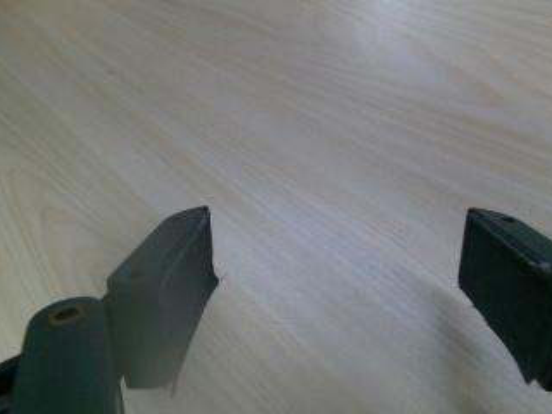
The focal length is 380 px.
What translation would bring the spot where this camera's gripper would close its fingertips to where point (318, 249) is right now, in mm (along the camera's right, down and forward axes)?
(0, 10, 34)

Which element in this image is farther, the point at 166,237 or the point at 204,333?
the point at 204,333

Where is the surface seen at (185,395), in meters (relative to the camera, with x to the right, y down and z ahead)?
(-0.031, 0.065, 0.132)

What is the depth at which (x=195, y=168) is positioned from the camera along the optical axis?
7.21 inches

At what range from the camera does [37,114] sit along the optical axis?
0.783ft

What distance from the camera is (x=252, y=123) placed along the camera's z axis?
0.19 m

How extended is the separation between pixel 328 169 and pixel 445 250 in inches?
2.32

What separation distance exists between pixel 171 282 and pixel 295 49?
17.2cm

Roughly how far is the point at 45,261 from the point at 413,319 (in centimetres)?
16.1

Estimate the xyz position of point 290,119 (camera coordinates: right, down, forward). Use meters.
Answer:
(0.008, -0.042, 0.183)

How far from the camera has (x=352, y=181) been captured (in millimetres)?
156

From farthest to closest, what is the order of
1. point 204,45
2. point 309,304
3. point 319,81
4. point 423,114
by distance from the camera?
point 204,45 → point 319,81 → point 423,114 → point 309,304

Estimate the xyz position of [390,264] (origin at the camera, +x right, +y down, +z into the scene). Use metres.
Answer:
(0.042, 0.021, 0.135)

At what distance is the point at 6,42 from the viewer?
29.7 centimetres

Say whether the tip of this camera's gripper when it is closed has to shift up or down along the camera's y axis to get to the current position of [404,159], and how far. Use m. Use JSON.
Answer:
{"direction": "up", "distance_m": 0.026}

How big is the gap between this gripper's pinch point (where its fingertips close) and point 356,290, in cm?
3.5

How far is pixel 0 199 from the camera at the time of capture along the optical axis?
0.681ft

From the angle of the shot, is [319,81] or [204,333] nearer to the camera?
[204,333]

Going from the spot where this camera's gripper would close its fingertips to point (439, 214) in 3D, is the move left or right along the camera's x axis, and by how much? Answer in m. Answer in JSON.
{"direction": "right", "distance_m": 0.045}

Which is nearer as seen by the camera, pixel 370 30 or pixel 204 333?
pixel 204 333

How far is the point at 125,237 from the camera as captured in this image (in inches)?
6.81

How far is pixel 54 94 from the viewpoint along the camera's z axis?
245 mm

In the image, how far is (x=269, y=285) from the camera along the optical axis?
0.14 m

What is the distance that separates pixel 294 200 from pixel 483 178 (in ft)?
0.25

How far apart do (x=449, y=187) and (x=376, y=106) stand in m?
0.05

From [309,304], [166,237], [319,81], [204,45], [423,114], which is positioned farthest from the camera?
[204,45]
